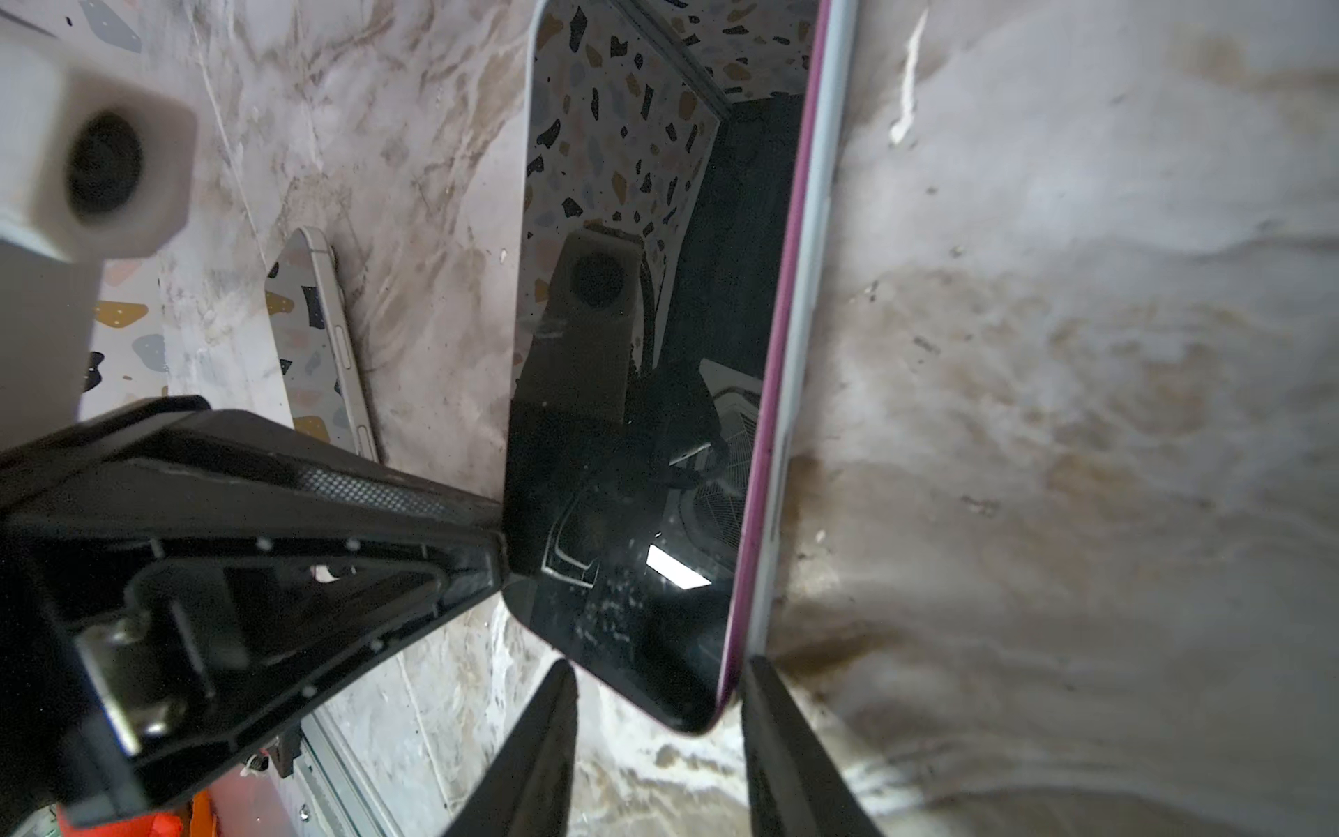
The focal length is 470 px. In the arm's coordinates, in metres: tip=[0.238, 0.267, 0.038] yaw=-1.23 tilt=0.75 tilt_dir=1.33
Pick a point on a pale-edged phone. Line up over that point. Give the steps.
Pale-edged phone: pixel (319, 340)
Spot straight below the gripper: (712, 635)
Gap right in the picture ≈ -0.187 m
Gap up in the picture ≈ 0.073 m
Picture right, in the arm's axes = (cos(yaw), sin(yaw)) = (cos(-1.23), sin(-1.23)) = (0.334, -0.942)
Picture up, in the arm's axes = (-sin(yaw), cos(yaw)) = (0.942, 0.334)
Move = gap right × picture right + gap up × picture up = -0.187 × (0.334, -0.942) + 0.073 × (0.942, 0.334) = (0.006, 0.201) m
Target = tip + move = (0.238, 0.267) + (0.006, 0.201) = (0.244, 0.468) m
Distance to move = √(0.006² + 0.201²) = 0.201 m
Already lined up (within 0.02 m)? 0.201 ≥ 0.02, so no
